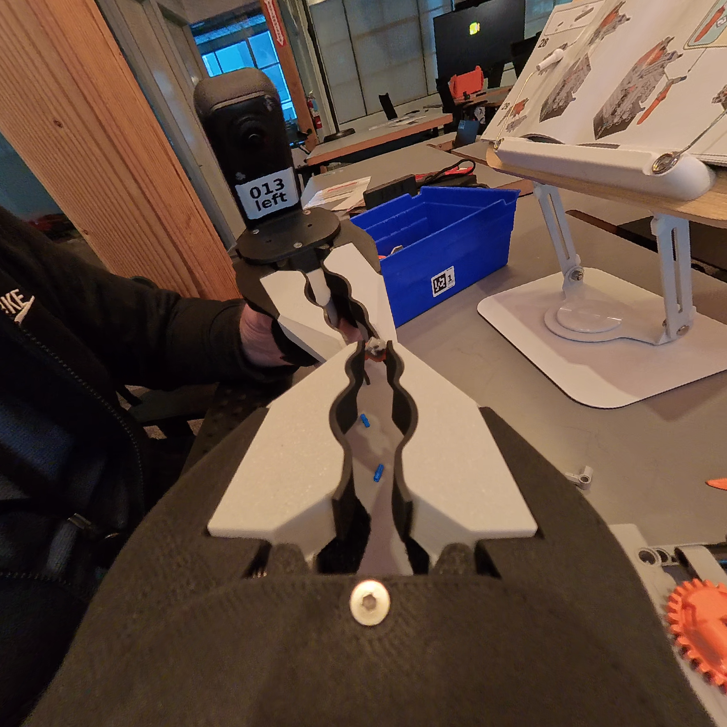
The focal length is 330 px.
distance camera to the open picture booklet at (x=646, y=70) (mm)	216
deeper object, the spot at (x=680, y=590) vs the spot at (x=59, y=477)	spot at (x=59, y=477)
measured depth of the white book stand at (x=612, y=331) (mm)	327
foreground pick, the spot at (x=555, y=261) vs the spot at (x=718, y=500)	spot at (x=718, y=500)
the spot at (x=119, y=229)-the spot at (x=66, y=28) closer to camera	spot at (x=66, y=28)
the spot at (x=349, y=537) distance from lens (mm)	246
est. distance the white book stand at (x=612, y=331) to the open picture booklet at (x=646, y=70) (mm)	205
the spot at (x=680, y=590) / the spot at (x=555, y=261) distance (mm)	476
